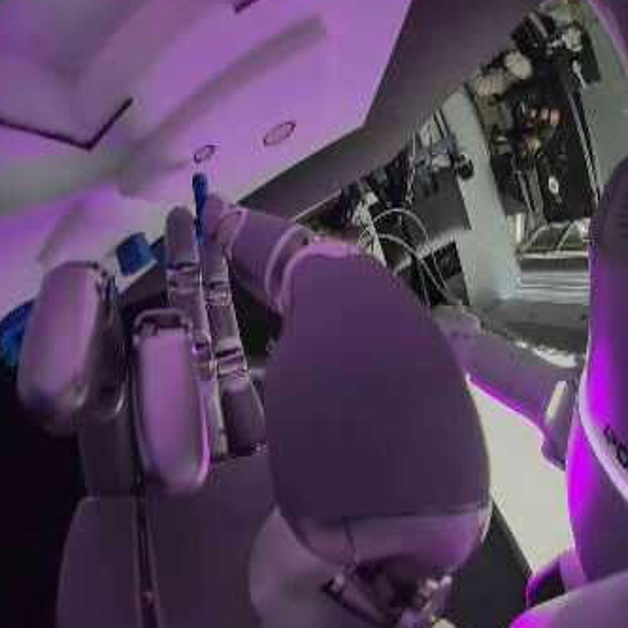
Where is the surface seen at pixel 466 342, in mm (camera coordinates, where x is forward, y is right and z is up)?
(437, 289, -43)

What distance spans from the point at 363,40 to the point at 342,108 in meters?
0.069

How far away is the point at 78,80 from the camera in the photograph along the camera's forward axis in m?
0.028

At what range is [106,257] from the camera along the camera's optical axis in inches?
5.54

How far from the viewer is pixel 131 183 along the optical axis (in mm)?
95

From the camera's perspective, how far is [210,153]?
11.8 centimetres

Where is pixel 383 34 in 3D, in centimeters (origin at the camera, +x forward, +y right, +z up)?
(10.2, 4.2, 11.7)

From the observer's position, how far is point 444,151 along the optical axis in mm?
1277

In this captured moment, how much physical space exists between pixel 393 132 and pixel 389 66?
0.700 ft

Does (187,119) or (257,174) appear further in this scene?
(257,174)

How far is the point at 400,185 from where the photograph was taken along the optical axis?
65.6 cm

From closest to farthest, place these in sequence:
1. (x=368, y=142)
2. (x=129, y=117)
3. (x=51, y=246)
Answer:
(x=129, y=117) < (x=51, y=246) < (x=368, y=142)

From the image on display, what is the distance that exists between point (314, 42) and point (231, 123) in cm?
4.9

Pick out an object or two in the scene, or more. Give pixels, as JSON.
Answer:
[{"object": "thin blue peg", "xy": [200, 195]}]

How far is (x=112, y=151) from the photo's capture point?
0.234 ft

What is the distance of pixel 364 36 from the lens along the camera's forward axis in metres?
0.097

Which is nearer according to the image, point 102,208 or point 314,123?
point 102,208

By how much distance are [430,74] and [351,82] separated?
11.4cm
